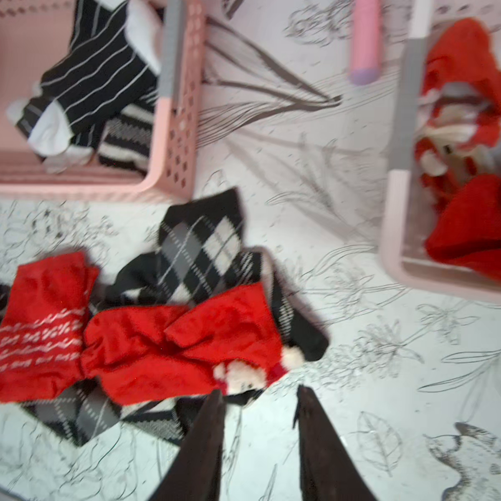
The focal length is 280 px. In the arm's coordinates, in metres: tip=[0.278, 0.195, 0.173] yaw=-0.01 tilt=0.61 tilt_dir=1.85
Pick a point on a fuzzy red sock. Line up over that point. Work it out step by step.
Fuzzy red sock: pixel (31, 368)
Spot straight below the gripper: (294, 333)
Gap right in the picture ≈ -0.220 m
Gap up in the picture ≈ -0.030 m
Picture right, in the arm's axes = (cos(yaw), sin(yaw)) = (cos(-0.01), sin(-0.01)) = (1.000, -0.010)
Picture up, in the arm's axes = (-sin(yaw), cos(yaw)) = (0.010, 1.000)
Move = gap right × picture right + gap up × picture up = -0.220 × (1.000, -0.010) + (-0.030) × (0.010, 1.000) = (-0.220, -0.028) m
Goal = tip + move = (0.278, 0.195) + (-0.220, -0.028) = (0.058, 0.167) m
Distance to move = √((-0.220)² + (-0.028)²) = 0.222 m
Lined up before the move (within 0.02 m)? 0.222 ≥ 0.02, so no
